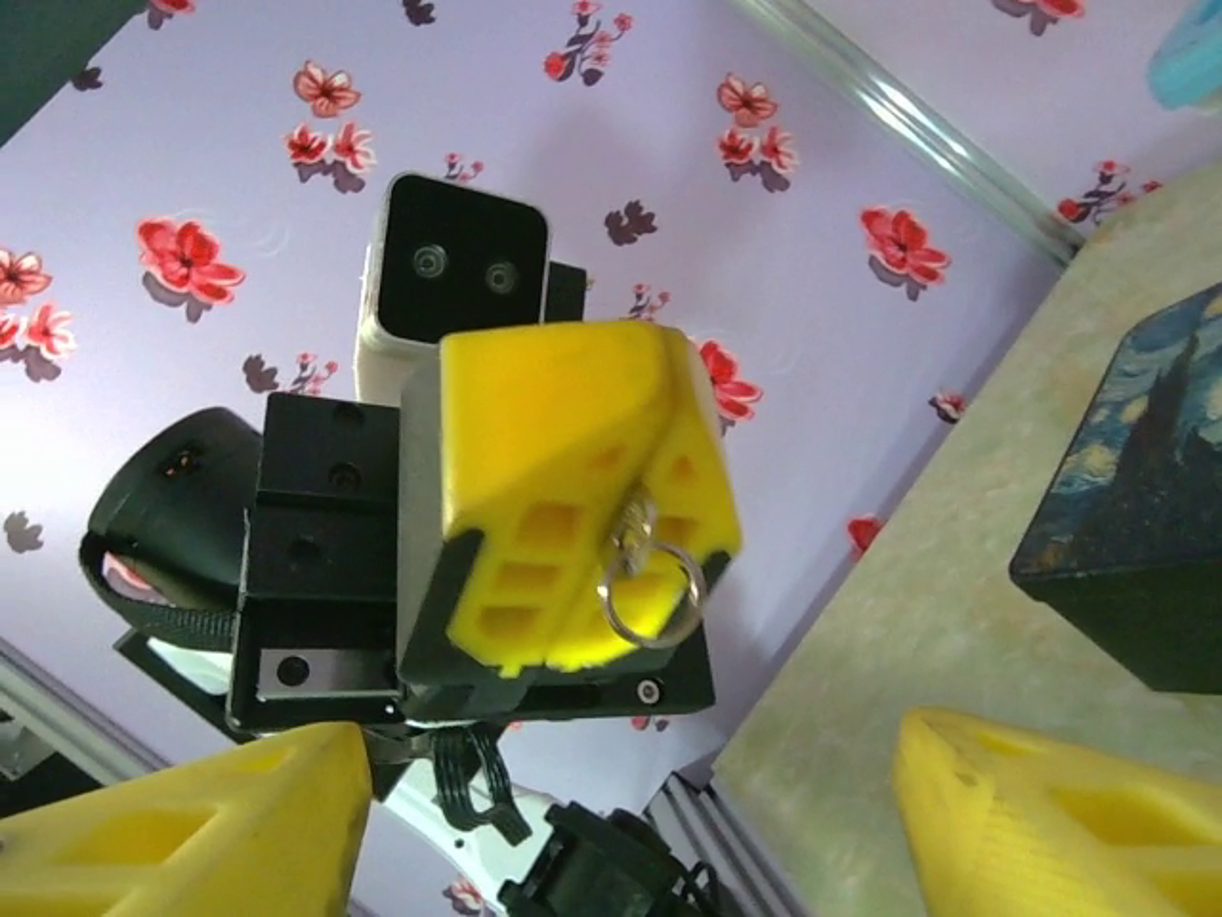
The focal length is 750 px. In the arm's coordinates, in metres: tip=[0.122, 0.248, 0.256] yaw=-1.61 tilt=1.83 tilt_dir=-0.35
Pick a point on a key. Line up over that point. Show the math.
Key: at (634, 533)
Going straight down, the gripper lands: below the image
Gap right in the image ≈ 0.019 m
Gap up in the image ≈ 0.019 m
Image right, in the arm's axes = (cos(yaw), sin(yaw)) = (cos(-1.61), sin(-1.61)) = (-0.039, -0.999)
Image up, in the arm's axes = (-sin(yaw), cos(yaw)) = (0.999, -0.039)
Move = gap right × image right + gap up × image up = 0.019 × (-0.039, -0.999) + 0.019 × (0.999, -0.039) = (0.018, -0.020) m
Target = tip + move = (0.122, 0.248) + (0.018, -0.020) = (0.140, 0.228) m
Length of the move = √(0.018² + (-0.020)²) = 0.027 m
Lined up before moving (within 0.02 m)? 0.027 ≥ 0.02, so no
